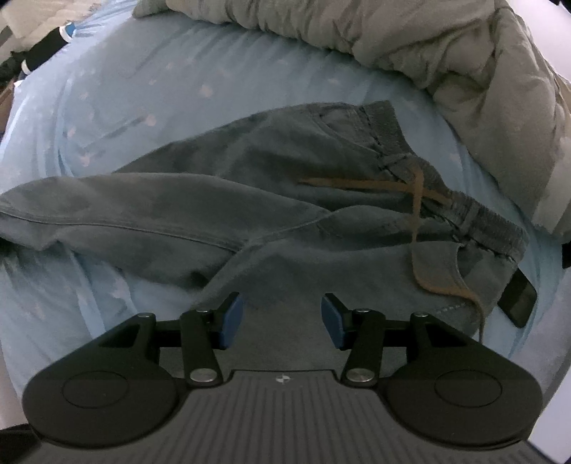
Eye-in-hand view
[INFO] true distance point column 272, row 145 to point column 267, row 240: 4.4 inches.
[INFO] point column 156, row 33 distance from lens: 19.9 inches.
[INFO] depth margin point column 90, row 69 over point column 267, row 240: 8.8 inches.
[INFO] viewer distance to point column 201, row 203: 10.8 inches.
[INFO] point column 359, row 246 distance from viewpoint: 10.5 inches.
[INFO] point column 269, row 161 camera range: 11.7 inches.
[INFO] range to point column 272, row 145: 11.6 inches.
